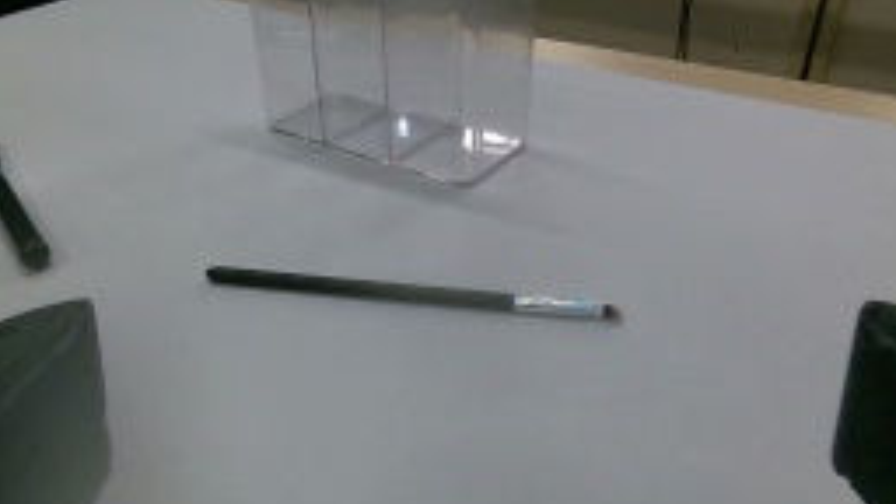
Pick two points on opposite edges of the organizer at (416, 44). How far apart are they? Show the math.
Physical size ≈ 13.1 cm
Edges: (257, 35), (530, 52)
Size in pixels = √((530 - 257)² + (52 - 35)²) = 274 px
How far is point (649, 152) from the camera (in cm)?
35.9
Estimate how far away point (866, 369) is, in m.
0.082
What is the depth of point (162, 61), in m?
0.502
